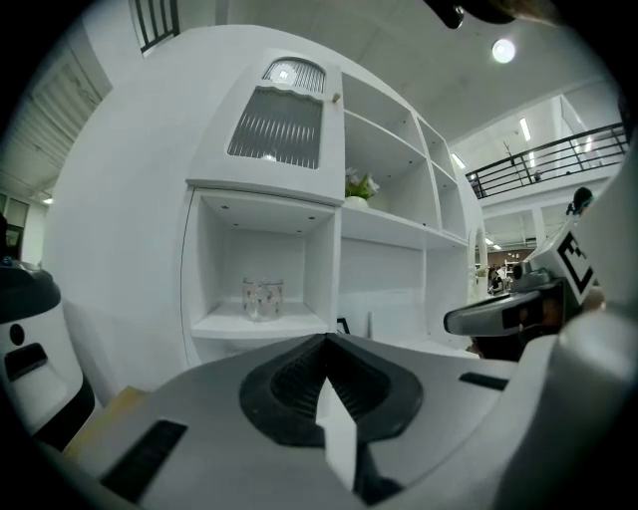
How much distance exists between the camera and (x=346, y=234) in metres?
0.549

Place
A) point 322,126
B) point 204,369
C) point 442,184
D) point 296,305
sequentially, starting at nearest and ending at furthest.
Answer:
point 204,369 → point 322,126 → point 296,305 → point 442,184

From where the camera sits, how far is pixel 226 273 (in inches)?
16.48

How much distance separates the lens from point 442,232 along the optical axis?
0.453 m

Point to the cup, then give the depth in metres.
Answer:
(262,298), 0.280 metres

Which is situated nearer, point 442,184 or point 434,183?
point 434,183

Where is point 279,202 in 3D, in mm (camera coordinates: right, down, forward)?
(-75, -99, 261)

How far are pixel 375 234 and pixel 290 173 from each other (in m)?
0.371

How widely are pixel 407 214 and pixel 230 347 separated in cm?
81.9

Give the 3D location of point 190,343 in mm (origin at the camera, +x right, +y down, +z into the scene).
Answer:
(-224, 150, 190)

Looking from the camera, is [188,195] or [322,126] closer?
[188,195]

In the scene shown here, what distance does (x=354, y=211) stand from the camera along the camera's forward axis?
1.068 feet

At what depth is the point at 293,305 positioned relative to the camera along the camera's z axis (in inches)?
17.35

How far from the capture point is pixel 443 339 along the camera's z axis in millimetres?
600

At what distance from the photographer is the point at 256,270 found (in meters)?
0.454

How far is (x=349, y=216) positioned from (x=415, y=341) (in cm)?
76.5

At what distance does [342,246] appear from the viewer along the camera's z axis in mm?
583

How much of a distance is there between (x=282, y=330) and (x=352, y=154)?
0.615 metres
